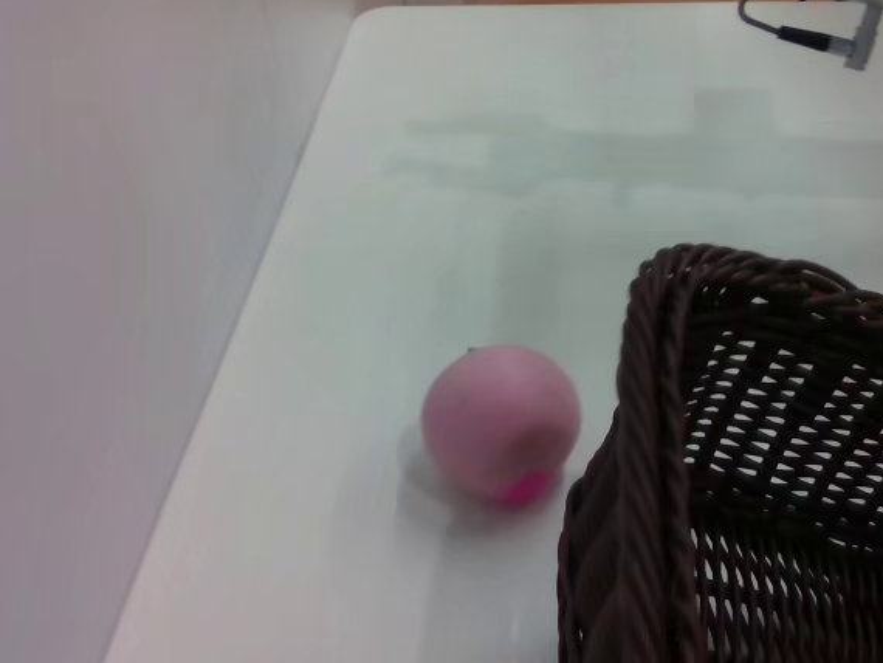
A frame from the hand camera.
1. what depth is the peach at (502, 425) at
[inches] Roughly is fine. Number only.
14
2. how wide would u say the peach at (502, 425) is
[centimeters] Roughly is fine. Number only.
6
